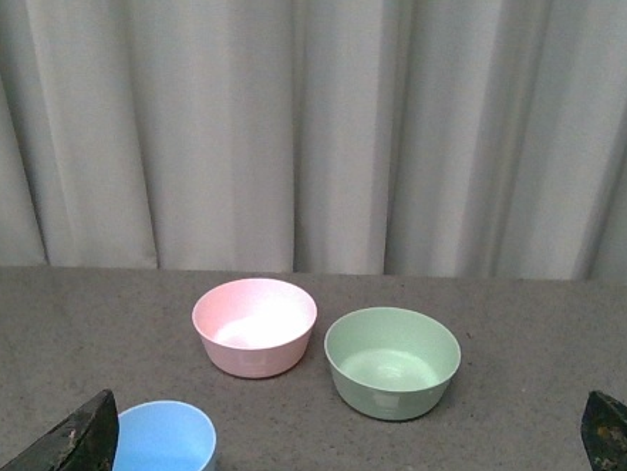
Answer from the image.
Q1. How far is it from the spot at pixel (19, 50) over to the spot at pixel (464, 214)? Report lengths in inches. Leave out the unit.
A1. 20.6

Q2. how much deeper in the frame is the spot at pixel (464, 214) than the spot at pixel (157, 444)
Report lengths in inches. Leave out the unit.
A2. 11.5

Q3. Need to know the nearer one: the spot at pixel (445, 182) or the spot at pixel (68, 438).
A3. spot at pixel (68, 438)

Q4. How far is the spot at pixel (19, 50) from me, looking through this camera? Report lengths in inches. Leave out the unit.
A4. 23.5

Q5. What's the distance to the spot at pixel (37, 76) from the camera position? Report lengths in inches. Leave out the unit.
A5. 23.8

